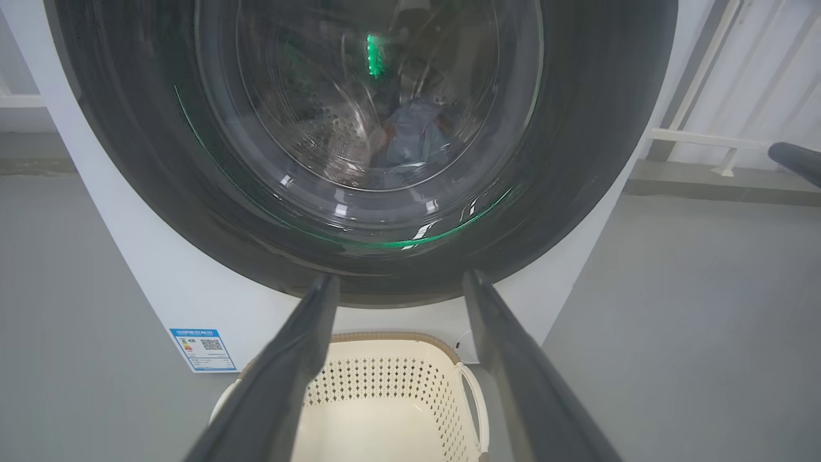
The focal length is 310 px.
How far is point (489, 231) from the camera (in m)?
0.326
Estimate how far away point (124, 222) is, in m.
0.314
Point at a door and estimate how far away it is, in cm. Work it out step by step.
Pixel: (578, 160)
Endpoints: (108, 153), (631, 153)
Span in the image = 631 − 108 = 523 px
True span ≈ 43.4 cm
Depth = focal length × true span / span in the image = 310 × 43.4 / 523 = 25.7 cm
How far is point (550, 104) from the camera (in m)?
0.268
